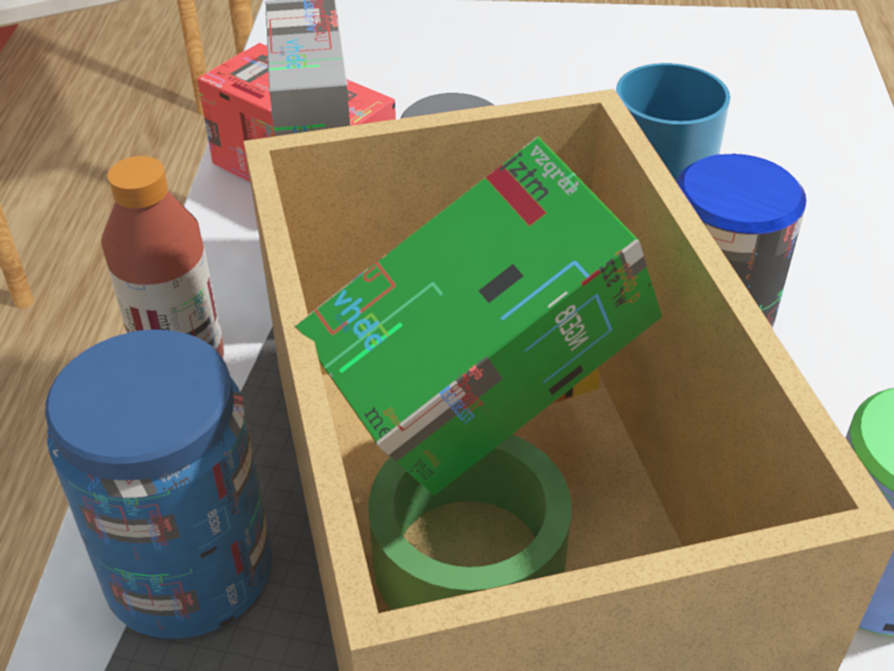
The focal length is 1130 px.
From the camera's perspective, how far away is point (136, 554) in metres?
0.509

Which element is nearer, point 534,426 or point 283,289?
point 283,289

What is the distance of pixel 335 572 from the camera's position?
0.391 meters

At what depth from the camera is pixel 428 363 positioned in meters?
0.453

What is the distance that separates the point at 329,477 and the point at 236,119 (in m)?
0.446

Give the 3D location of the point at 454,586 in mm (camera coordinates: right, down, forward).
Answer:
(4, 117, 526)

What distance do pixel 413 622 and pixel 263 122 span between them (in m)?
0.489

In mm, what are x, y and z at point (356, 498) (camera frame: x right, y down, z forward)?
(-50, 89, 623)

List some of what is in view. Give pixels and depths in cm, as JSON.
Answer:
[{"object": "bottle", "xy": [157, 255], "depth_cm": 62.3}]

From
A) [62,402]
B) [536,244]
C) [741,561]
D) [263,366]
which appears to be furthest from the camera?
[263,366]

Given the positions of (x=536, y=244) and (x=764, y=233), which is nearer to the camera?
(x=536, y=244)

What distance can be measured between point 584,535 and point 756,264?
18.3 centimetres

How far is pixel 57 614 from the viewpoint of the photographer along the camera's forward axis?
1.895ft

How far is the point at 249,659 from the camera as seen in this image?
1.824ft

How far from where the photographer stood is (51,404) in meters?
0.491

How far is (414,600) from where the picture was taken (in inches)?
21.44

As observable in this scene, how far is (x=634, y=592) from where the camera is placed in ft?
1.273

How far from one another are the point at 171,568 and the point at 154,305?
7.13 inches
